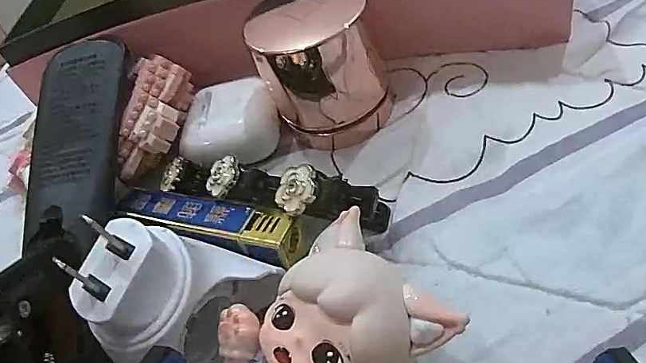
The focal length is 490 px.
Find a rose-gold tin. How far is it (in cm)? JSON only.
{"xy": [322, 70], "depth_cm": 15.8}
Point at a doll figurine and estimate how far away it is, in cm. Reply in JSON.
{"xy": [344, 329], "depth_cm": 10.8}
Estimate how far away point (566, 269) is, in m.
0.142
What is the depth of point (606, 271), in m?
0.139
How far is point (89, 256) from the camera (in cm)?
11.6
